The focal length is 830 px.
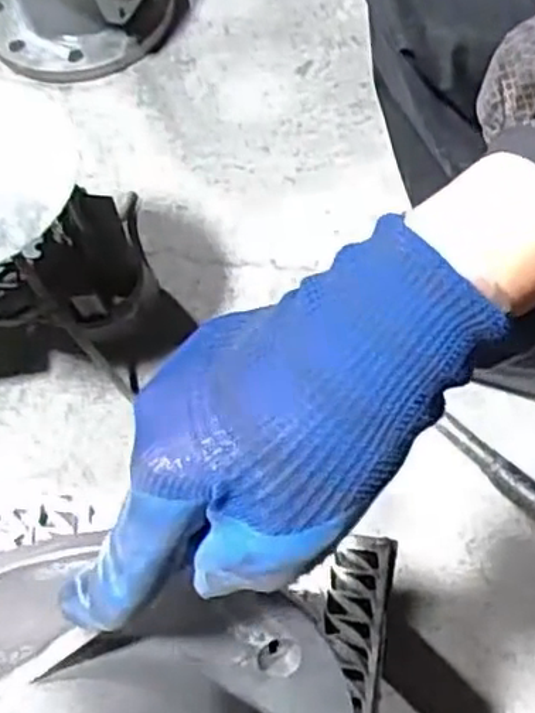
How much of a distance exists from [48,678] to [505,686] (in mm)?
404

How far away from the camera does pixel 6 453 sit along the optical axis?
28.55 inches

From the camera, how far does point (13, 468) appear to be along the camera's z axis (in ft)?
2.344

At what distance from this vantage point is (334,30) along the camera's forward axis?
36.22 inches

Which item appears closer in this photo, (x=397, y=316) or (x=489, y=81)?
(x=397, y=316)

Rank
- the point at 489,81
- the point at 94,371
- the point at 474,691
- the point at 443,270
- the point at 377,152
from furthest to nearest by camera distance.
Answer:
the point at 377,152 → the point at 94,371 → the point at 474,691 → the point at 489,81 → the point at 443,270

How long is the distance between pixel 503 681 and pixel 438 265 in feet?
1.573

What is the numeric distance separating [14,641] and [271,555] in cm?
13.1

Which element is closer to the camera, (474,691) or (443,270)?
(443,270)

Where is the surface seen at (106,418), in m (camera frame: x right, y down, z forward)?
(-0.138, 0.052, 0.735)

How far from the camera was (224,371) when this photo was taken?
0.254 meters

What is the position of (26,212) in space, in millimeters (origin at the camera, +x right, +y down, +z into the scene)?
(-149, -90, 525)

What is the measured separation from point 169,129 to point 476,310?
2.300ft

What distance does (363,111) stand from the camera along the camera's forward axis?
2.838ft

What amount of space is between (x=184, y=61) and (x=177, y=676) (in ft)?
2.440

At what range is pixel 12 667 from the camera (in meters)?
0.322

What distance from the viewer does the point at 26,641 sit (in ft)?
1.055

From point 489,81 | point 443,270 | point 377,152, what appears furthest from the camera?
point 377,152

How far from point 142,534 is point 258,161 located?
641mm

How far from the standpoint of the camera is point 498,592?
635mm

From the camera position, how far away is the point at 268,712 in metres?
0.355

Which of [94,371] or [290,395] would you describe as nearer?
[290,395]

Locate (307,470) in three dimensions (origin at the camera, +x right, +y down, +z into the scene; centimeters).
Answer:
(1.2, 3.2, 23.4)
